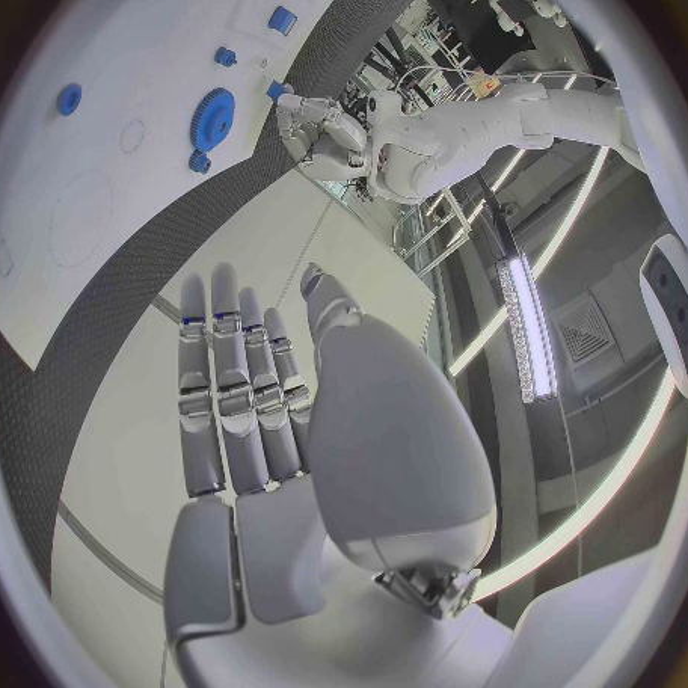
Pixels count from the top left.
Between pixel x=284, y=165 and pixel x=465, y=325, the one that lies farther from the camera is pixel x=465, y=325.
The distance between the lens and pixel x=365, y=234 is 4 ft.
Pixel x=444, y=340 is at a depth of 8 ft.
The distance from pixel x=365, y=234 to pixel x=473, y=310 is 7 ft.
